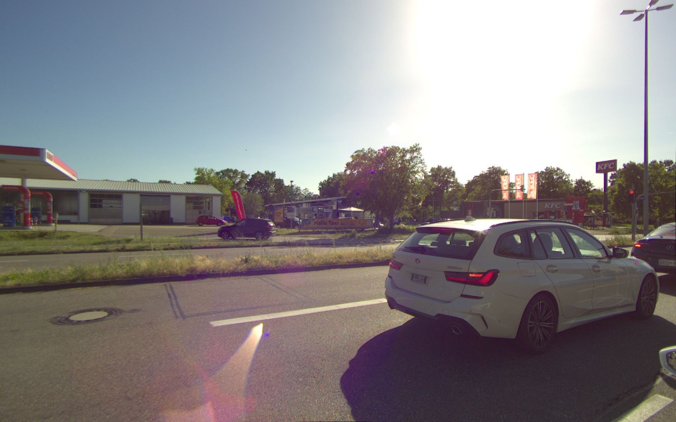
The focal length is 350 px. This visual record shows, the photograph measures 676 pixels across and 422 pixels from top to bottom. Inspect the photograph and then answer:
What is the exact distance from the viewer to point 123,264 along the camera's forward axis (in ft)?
25.4

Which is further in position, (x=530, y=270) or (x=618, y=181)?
(x=618, y=181)

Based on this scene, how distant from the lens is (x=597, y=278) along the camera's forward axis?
4500mm

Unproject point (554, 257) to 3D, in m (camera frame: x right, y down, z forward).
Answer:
(2.57, 0.51, 4.17)

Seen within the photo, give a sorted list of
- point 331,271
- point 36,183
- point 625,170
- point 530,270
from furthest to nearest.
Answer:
1. point 625,170
2. point 36,183
3. point 331,271
4. point 530,270

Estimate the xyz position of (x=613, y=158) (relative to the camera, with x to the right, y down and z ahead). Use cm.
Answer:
(6128, -1195, 7782)

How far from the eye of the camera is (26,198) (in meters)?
28.4

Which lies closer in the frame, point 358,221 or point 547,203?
point 358,221

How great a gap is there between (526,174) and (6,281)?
62.7 meters

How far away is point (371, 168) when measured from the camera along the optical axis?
30424 millimetres

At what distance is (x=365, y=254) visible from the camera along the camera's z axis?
35.1ft

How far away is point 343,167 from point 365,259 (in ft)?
73.7

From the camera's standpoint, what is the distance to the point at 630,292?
5.02 metres

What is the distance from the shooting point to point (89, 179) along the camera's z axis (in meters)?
53.3

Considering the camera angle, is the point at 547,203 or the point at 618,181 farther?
the point at 547,203

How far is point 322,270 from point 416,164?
27.2 metres

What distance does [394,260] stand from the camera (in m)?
4.49

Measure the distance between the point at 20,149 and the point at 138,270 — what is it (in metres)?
27.0

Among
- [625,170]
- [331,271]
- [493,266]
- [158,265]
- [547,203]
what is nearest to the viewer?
[493,266]

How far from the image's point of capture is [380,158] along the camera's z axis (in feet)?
108

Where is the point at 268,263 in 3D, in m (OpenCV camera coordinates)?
(-1.88, 1.24, 9.02)

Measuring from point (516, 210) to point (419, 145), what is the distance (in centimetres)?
5215

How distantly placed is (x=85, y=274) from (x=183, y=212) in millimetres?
49315
